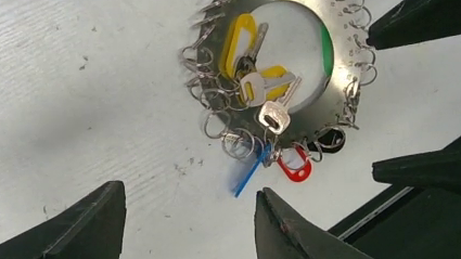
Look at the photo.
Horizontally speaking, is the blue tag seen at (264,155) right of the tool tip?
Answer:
yes
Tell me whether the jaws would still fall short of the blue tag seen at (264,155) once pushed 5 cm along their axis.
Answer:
yes
